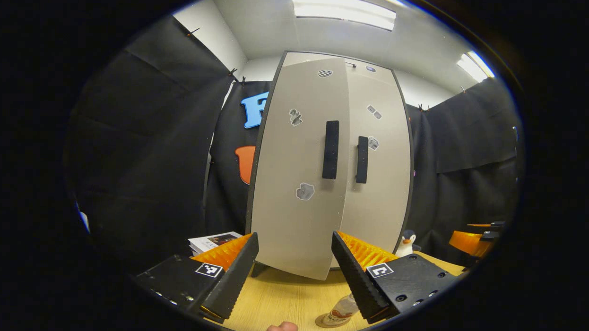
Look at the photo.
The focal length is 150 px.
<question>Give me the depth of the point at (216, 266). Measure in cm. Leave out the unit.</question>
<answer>6.8</answer>
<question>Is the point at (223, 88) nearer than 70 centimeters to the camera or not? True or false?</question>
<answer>false</answer>
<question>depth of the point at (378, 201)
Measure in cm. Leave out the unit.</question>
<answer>37.5</answer>
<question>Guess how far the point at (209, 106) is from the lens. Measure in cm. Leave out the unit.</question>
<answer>87.3</answer>
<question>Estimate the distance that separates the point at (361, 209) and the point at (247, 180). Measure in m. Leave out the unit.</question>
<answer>0.805</answer>
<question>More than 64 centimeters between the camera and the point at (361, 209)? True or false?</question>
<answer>false</answer>
